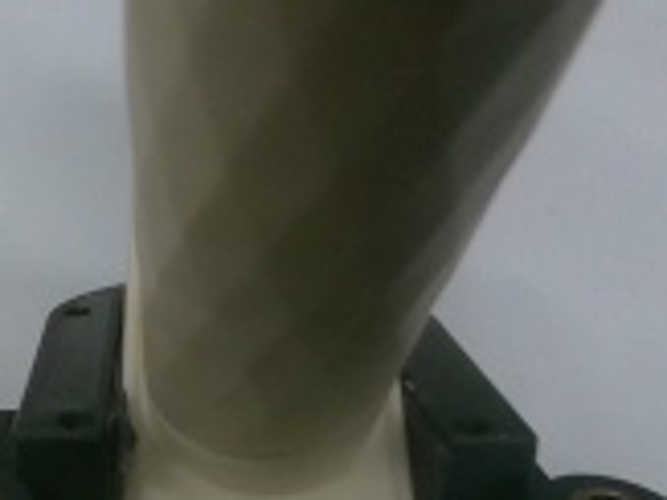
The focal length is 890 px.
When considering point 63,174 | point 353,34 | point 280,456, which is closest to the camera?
point 353,34

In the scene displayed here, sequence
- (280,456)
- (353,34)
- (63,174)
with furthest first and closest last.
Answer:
(63,174)
(280,456)
(353,34)

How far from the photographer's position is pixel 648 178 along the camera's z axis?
241mm

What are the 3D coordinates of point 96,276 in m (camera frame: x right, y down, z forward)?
(-0.051, 0.006, 0.188)

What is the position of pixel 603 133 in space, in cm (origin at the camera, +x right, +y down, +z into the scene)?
(6.6, -2.9, 24.6)

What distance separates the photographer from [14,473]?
0.248ft

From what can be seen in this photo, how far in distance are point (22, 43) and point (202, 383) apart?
0.18 m

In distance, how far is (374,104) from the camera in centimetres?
4.6

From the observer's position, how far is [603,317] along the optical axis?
213 mm

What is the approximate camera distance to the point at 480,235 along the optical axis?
0.22m

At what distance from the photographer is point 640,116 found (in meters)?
0.25

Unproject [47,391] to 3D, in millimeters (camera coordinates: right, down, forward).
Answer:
(-27, 13, 81)

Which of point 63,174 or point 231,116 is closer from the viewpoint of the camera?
point 231,116

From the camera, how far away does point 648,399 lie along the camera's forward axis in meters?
0.20

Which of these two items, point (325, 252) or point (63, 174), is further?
point (63, 174)

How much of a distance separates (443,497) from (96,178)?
5.68 inches

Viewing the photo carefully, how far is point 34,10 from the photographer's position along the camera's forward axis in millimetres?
228

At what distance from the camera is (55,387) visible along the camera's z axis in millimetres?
82

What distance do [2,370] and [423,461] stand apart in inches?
4.48

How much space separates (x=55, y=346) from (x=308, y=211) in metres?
0.05

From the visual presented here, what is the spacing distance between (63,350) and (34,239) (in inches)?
4.24
